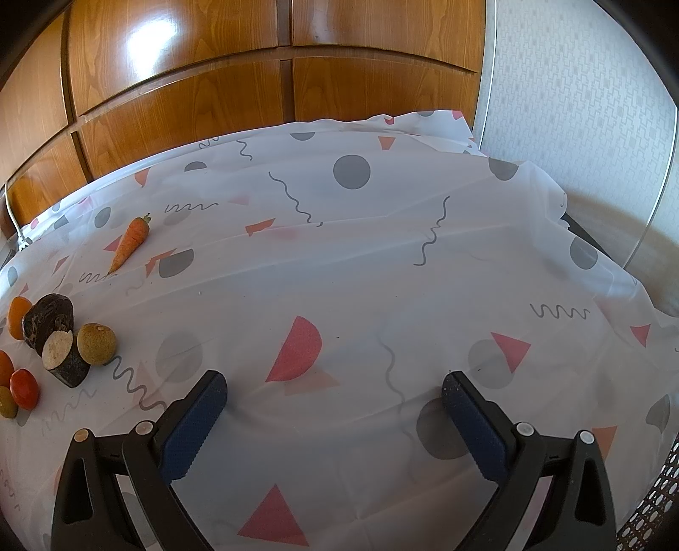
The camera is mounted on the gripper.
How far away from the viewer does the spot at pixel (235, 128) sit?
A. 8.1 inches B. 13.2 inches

B.

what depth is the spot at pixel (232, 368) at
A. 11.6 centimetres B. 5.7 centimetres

A.

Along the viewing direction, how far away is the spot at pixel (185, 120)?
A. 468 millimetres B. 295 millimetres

B.

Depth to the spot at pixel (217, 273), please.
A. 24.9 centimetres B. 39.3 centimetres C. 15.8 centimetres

C.

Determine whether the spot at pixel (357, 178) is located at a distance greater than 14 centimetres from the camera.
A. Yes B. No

A.

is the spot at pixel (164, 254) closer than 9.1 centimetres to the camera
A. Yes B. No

B.

